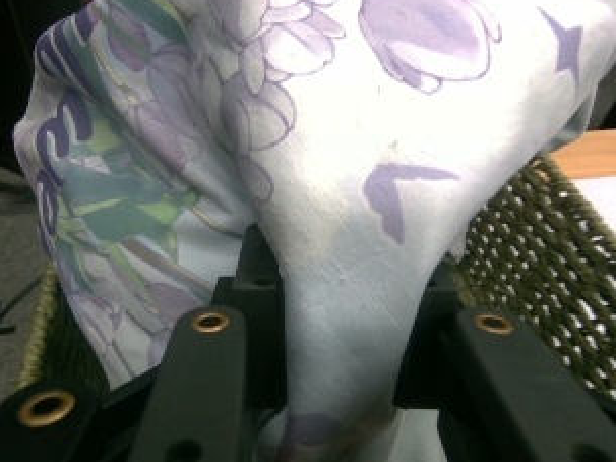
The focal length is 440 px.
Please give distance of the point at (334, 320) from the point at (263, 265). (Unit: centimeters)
1.8cm
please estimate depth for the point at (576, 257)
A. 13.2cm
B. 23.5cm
B
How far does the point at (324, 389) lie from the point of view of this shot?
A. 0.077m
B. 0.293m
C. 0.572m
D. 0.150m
A
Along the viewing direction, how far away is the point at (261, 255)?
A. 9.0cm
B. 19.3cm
A
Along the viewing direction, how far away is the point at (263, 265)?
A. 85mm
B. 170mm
A
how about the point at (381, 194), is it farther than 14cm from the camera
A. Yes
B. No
B
